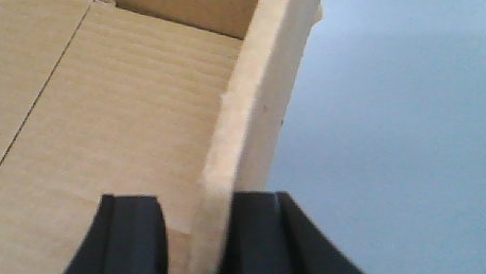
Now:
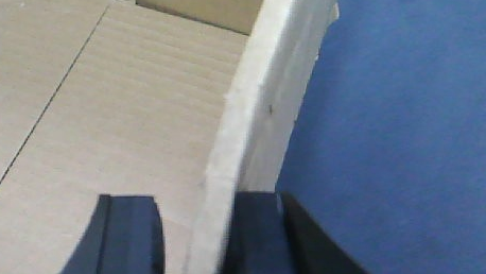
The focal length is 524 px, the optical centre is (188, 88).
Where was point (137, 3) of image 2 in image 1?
[117, 6]
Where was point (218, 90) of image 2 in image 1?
[202, 92]
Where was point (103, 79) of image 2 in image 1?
[84, 87]
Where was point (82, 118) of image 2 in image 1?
[64, 128]
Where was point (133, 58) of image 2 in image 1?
[114, 65]
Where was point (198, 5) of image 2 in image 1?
[180, 9]
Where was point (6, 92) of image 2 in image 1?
out of view
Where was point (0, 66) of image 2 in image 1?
out of view
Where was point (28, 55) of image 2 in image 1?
[4, 65]
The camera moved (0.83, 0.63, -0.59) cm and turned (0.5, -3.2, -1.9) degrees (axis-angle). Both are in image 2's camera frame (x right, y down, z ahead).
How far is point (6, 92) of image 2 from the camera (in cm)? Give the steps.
Match in image 1: out of view, so can't triangulate
Depth ≈ 34.2 cm
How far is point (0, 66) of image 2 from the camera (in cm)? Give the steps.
Match in image 1: out of view, so can't triangulate
Depth ≈ 35.3 cm
